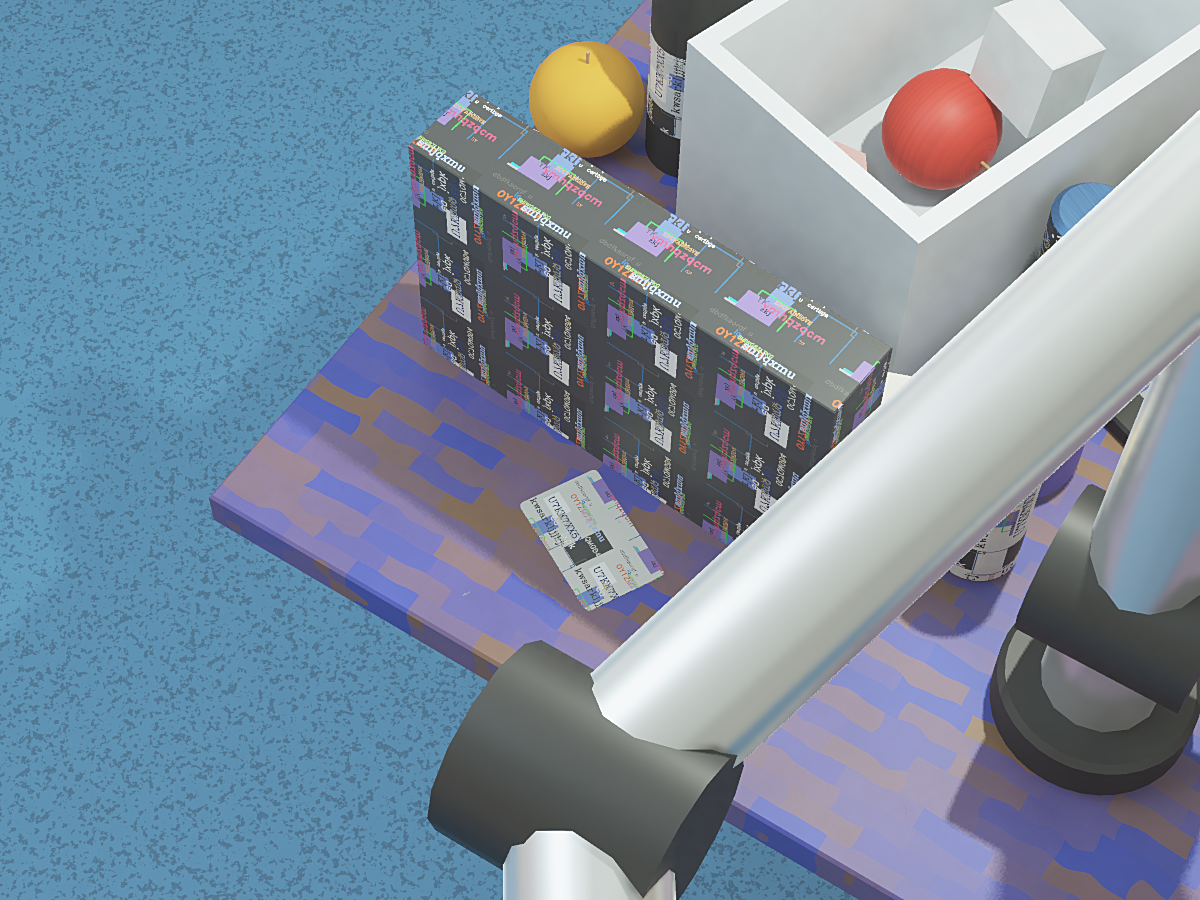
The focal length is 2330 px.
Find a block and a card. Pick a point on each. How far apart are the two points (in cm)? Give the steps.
Block: at (1036, 63), depth ≈ 145.3 cm
Card: at (591, 540), depth ≈ 141.0 cm
Offset in the image plane ≈ 40.5 cm
Depth offset = 145.3 - 141.0 = 4.3 cm
Total distance = √(offset in the image plane² + depth offset²) = √(40.5² + 4.3²) = 40.7 cm
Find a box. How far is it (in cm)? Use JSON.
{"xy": [628, 322], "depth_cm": 130.4}
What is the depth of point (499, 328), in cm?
140.8
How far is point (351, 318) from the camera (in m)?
2.607
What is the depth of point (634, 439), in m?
1.394
